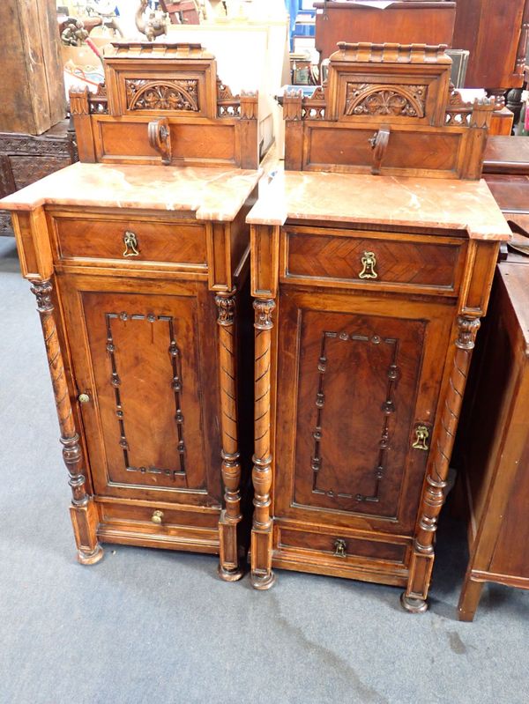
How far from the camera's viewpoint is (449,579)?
1842 mm

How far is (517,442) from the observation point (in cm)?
142

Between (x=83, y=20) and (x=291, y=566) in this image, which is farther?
(x=83, y=20)

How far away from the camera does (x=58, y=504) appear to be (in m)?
2.13

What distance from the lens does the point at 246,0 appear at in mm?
4207

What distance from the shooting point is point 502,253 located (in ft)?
5.32

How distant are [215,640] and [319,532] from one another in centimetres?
42

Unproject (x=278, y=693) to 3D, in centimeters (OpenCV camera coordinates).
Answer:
(4, 88, 151)

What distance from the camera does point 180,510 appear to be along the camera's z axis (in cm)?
184

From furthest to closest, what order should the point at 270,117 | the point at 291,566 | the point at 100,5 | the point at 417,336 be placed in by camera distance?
the point at 100,5, the point at 270,117, the point at 291,566, the point at 417,336

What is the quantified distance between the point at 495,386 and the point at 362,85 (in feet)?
2.93

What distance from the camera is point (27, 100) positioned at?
3.56 metres

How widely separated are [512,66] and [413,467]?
7.47 ft

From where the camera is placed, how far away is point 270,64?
98.0 inches

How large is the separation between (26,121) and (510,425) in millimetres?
3413

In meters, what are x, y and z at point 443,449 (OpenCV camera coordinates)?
(0.46, 0.25, 1.52)

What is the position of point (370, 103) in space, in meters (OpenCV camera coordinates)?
(0.28, -0.67, 1.58)

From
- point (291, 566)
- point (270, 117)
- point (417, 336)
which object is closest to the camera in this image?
point (417, 336)

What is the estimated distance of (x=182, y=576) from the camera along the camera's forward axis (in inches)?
72.8

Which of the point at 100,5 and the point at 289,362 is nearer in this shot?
the point at 289,362

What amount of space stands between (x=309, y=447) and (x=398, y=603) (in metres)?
0.57

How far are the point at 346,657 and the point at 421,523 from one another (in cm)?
42
